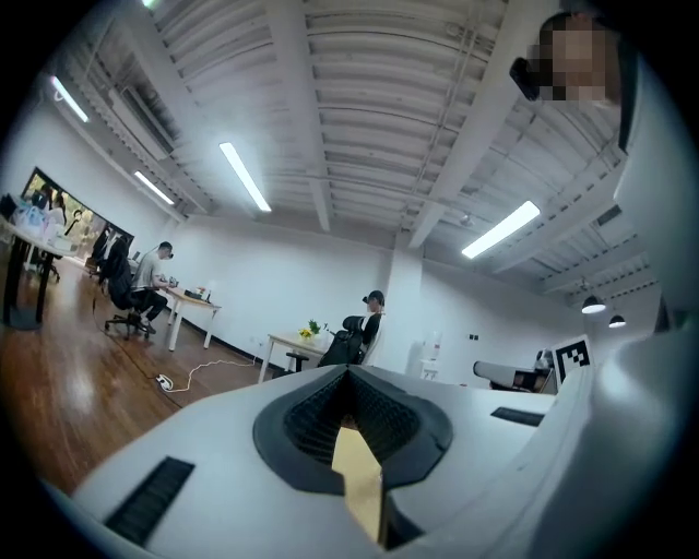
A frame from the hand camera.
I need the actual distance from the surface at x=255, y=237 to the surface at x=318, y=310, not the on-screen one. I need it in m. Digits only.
1.93
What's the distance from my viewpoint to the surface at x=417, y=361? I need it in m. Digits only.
2.10
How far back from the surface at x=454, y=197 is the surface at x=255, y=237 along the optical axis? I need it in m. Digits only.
1.48
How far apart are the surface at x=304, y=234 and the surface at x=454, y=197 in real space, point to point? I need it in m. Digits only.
2.42
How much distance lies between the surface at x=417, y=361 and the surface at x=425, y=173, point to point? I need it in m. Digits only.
2.46
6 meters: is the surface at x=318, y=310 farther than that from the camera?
no
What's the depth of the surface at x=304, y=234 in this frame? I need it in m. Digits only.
2.92
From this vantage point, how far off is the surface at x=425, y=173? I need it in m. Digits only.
1.61
